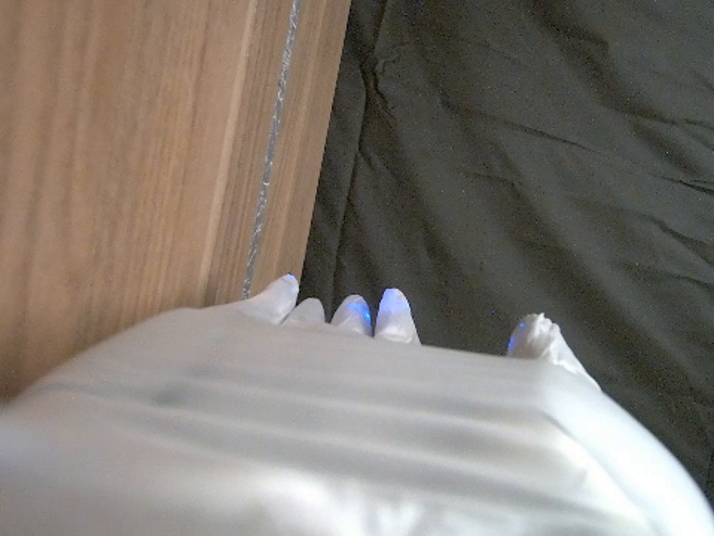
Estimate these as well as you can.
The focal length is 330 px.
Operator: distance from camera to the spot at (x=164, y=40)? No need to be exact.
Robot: 0.13 m
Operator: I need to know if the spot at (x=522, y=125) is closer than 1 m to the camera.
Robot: yes
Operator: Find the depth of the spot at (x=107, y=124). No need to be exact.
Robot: 0.11 m
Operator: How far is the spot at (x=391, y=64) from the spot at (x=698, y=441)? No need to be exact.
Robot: 0.80 m
